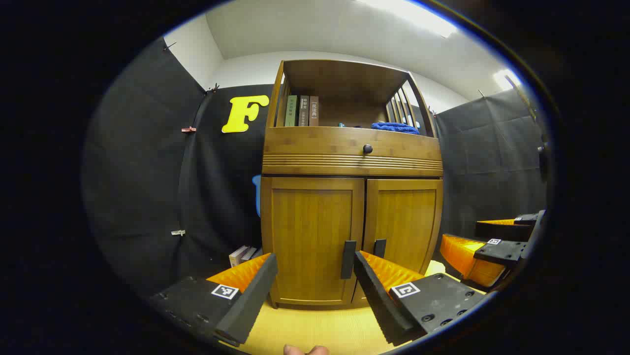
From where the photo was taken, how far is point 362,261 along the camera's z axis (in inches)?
4.76

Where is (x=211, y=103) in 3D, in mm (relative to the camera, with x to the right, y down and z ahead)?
(-747, -634, 839)

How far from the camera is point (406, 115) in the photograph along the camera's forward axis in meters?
0.580

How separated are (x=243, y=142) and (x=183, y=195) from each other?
54.9 cm

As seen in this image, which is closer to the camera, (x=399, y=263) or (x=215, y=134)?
(x=399, y=263)

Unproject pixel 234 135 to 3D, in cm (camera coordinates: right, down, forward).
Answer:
(-50.0, -31.6, 85.6)

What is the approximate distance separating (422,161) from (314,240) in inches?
16.25

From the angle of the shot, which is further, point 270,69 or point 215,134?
point 270,69

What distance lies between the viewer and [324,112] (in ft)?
2.754

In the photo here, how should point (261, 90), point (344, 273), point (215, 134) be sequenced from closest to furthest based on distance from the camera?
point (344, 273)
point (215, 134)
point (261, 90)

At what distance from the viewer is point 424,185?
1.295 ft

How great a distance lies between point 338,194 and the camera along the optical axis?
16.27 inches

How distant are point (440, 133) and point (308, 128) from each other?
127.0 centimetres

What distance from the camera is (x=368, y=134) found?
1.372 feet

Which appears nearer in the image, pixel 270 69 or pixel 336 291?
pixel 336 291

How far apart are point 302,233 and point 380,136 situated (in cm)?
38.2

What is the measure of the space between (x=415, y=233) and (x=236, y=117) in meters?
1.163

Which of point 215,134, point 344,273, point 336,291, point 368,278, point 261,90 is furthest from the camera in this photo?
point 261,90

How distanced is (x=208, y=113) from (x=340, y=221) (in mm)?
1124

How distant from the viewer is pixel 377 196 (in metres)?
0.403

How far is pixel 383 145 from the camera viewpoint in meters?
0.411

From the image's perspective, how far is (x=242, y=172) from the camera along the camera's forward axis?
2.788 ft

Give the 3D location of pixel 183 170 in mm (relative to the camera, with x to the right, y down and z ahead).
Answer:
(-813, -68, 727)
